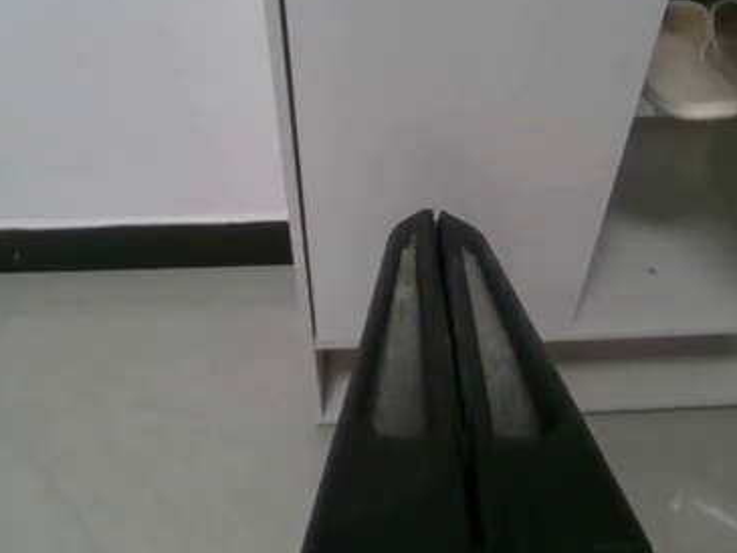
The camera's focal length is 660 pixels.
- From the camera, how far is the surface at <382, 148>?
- 46.8 cm or so.
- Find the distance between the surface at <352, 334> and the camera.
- 60.0 cm, roughly.
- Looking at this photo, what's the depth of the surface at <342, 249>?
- 53.1 cm or so.
